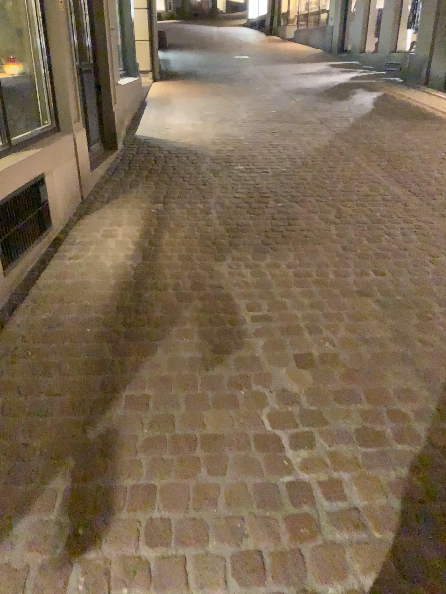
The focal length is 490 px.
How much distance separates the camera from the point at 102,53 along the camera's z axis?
14.3ft

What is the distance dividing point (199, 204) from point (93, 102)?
1.52 m

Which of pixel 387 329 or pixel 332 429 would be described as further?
pixel 387 329

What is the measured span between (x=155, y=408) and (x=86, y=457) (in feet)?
0.98

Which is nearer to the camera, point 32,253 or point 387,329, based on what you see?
point 387,329

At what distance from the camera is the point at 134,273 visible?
2.65 meters

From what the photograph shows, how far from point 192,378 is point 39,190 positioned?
1.51m

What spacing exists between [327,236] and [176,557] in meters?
2.26

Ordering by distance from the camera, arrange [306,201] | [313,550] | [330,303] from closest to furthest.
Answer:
[313,550], [330,303], [306,201]

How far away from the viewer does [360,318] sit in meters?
2.32

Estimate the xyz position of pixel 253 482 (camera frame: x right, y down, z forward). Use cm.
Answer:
(9, 59, 150)

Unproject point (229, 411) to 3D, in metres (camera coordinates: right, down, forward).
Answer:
(0.03, 0.43, 1.77)

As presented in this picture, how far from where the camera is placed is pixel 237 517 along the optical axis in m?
1.40

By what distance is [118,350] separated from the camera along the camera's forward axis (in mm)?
2066

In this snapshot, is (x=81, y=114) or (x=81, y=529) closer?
(x=81, y=529)

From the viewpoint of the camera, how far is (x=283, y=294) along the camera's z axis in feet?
8.18

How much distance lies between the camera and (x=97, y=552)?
1.29m

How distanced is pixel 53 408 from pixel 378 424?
1.15m

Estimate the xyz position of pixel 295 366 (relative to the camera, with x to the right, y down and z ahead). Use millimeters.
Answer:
(295, 308, 1998)

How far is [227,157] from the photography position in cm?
466

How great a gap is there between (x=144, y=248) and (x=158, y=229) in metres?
0.28

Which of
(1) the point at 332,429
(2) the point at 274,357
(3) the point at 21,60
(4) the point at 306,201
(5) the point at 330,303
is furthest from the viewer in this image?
(4) the point at 306,201

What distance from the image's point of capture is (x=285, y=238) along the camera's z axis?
309 centimetres
